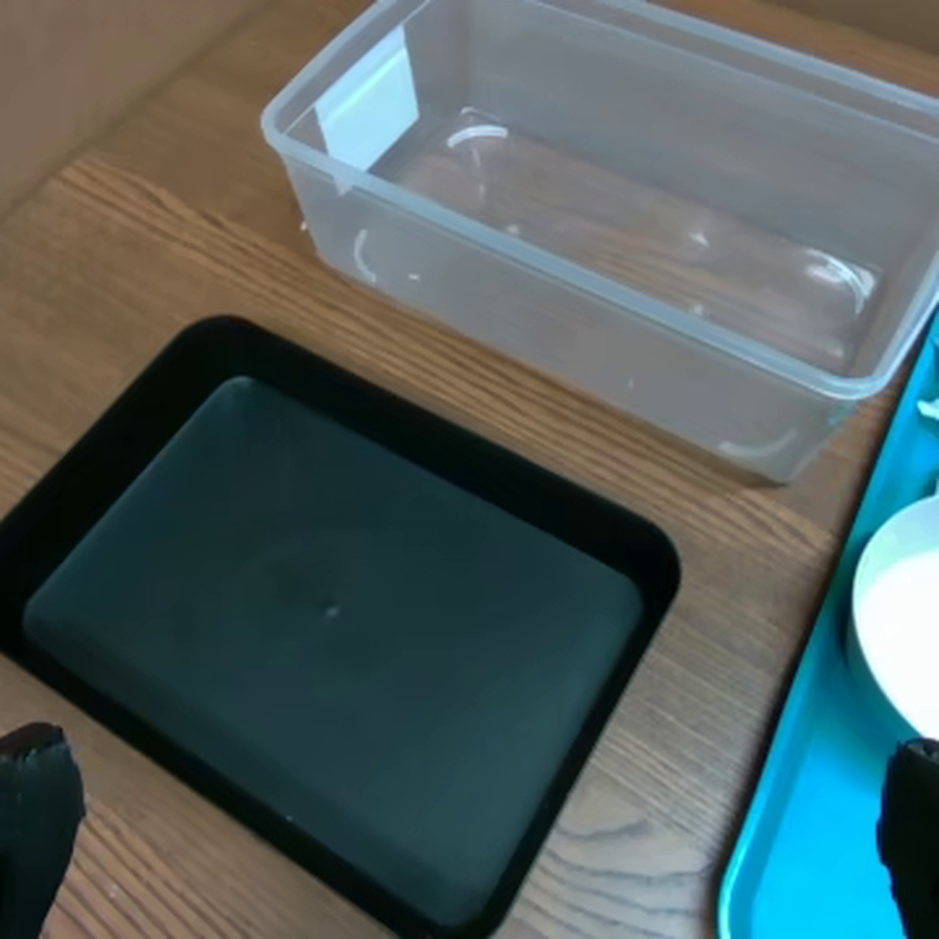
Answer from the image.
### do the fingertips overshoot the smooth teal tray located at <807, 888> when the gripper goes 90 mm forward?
no

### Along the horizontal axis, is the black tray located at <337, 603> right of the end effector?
no

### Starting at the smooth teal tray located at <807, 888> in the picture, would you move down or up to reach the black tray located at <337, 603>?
up

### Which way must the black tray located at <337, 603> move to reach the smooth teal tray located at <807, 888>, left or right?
right

